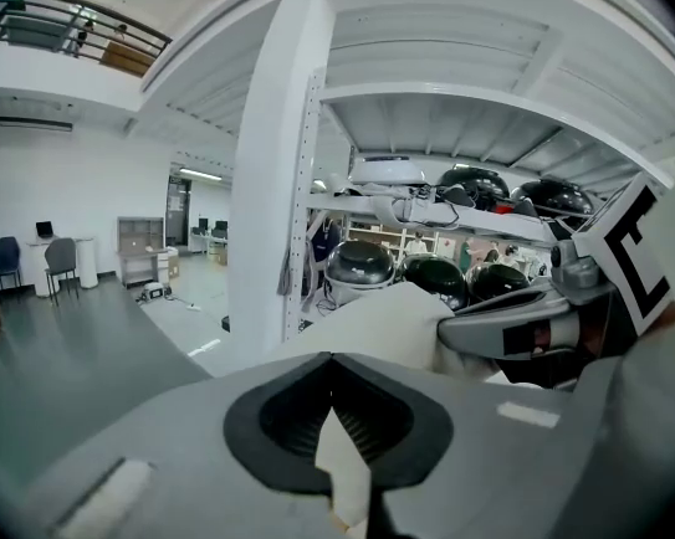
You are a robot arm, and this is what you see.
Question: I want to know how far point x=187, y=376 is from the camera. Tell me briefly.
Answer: I'd estimate 3.2 ft.

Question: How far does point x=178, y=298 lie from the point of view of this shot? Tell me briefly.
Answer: Roughly 7.8 ft from the viewpoint.

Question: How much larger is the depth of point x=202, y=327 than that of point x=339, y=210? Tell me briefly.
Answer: About 4.3 ft further away.

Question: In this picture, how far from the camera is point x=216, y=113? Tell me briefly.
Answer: I'd say 6.0 ft.

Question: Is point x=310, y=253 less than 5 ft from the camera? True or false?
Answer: True

